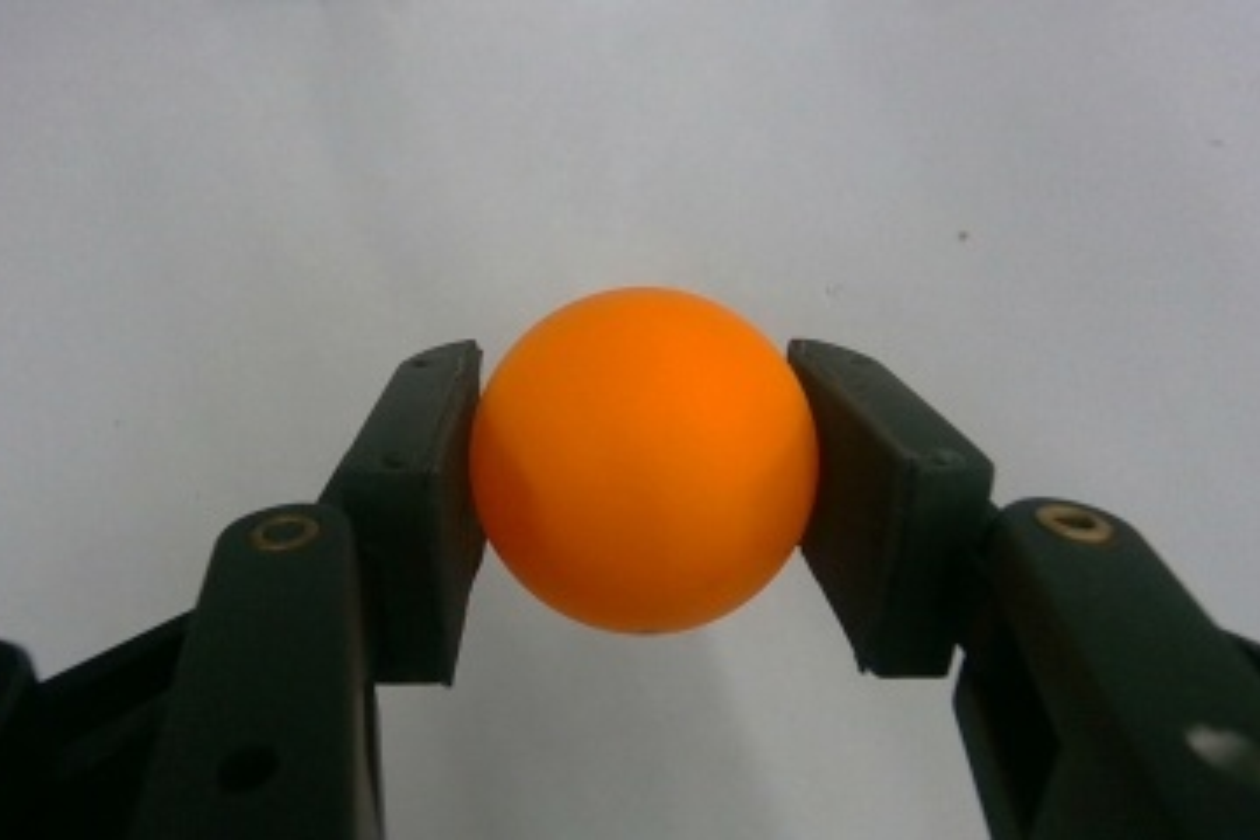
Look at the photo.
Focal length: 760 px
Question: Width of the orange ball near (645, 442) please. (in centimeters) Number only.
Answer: 4.2

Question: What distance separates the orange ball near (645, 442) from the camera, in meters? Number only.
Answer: 0.085

